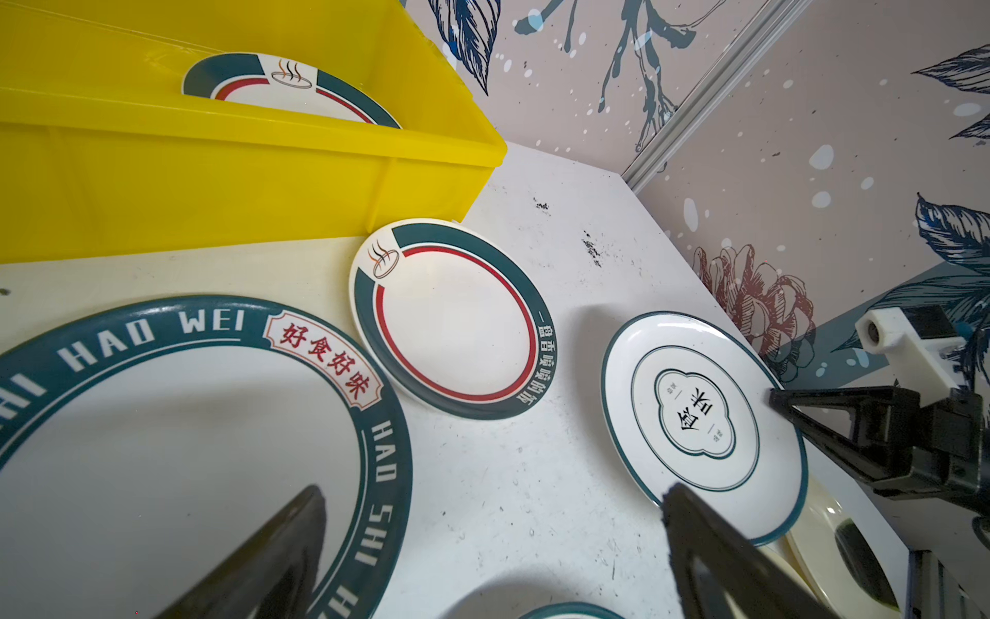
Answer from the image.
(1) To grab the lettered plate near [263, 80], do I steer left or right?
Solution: Left
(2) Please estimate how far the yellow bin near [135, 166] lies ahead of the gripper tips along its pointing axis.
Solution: 11.2cm
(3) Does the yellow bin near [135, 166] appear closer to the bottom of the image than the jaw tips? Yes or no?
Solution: No
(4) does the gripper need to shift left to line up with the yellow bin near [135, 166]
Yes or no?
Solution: Yes
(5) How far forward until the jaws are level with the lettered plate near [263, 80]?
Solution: 30.3cm
